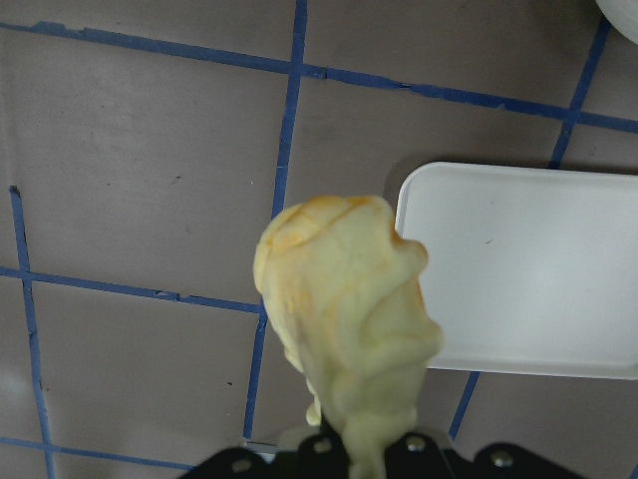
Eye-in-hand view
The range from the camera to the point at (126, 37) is 37.2 cm.
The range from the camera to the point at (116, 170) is 41.9 cm.
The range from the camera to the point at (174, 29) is 36.9 cm.
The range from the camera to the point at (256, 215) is 43.3 cm.
